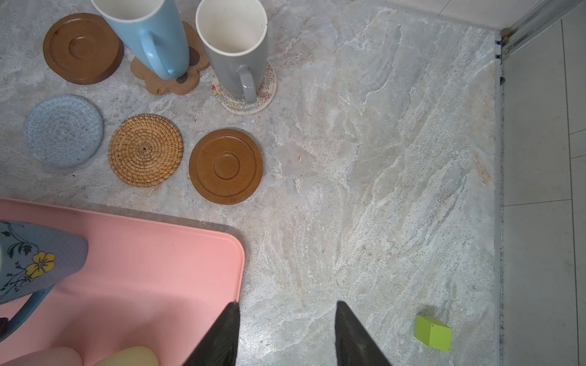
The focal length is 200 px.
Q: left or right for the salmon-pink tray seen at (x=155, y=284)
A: left
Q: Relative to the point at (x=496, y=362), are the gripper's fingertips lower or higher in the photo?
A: higher
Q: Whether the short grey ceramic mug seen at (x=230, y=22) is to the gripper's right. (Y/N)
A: N
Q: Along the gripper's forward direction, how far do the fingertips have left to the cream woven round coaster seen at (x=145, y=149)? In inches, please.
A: 9.8 in
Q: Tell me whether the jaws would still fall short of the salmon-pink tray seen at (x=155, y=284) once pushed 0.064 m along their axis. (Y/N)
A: Y
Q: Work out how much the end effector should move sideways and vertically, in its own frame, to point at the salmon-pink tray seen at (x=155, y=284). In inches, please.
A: left: 6.9 in, down: 5.7 in
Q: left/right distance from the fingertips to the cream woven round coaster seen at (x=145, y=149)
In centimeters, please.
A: left: 20.5 cm
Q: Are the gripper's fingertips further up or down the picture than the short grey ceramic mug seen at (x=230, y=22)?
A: down
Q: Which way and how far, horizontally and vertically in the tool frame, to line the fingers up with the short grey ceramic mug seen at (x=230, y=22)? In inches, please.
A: left: 2.4 in, up: 6.1 in
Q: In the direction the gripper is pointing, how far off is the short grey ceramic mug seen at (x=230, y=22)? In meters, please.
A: 0.265 m
